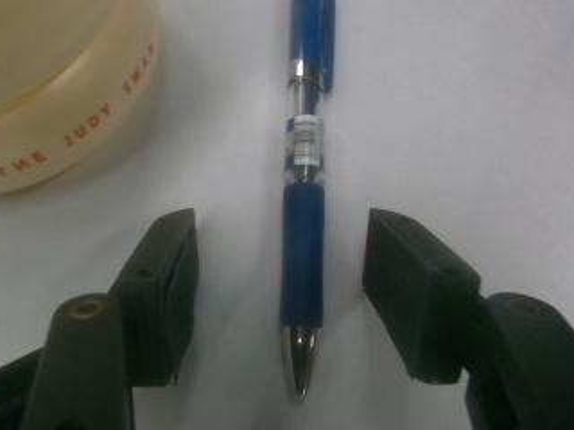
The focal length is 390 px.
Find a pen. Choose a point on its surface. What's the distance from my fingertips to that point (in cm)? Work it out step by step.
Where the fingertips would meet: at (277, 240), depth ≈ 11.4 cm
Pen: at (311, 45), depth ≈ 12.5 cm
Forward = object depth − fingertip depth = 12.5 − 11.4 = 1.1 cm
Right of the fingertips ≈ 1.2 cm
Down from the fingertips ≈ -6.2 cm
Total distance = √(forward² + right² + down²) = √(1.1² + 1.2² + (-6.2)²) = 6.4 cm
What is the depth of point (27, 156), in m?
0.092
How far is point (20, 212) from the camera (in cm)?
11.1
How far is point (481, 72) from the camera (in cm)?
13.7
